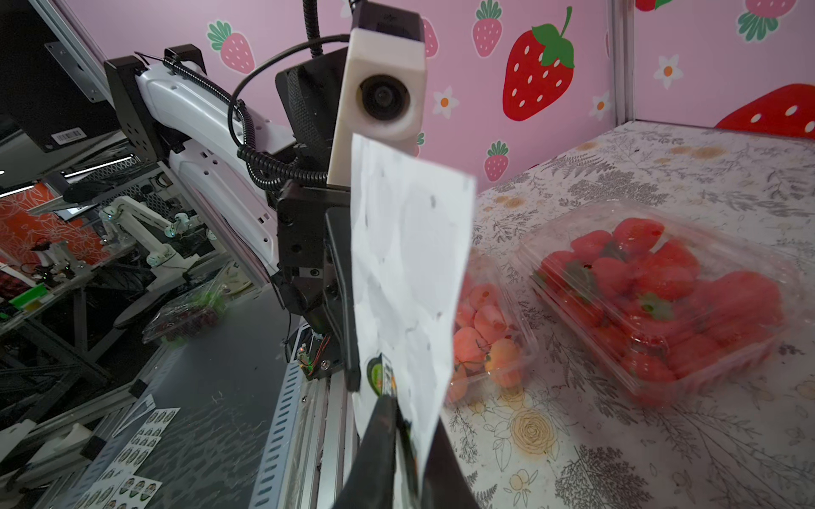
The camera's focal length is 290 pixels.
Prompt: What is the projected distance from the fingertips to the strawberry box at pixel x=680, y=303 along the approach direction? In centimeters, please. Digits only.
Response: 14.1

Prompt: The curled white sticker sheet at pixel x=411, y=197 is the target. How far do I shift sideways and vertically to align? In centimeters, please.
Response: right: 0.2 and up: 6.9

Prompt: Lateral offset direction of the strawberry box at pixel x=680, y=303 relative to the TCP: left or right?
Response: right

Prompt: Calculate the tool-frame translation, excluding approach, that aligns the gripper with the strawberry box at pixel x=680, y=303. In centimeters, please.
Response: right: 23.9 and down: 6.1

